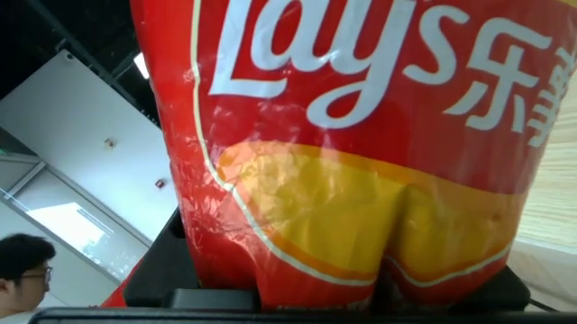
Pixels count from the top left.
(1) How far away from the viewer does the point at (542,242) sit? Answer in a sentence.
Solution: It's roughly 208 mm from the lens.
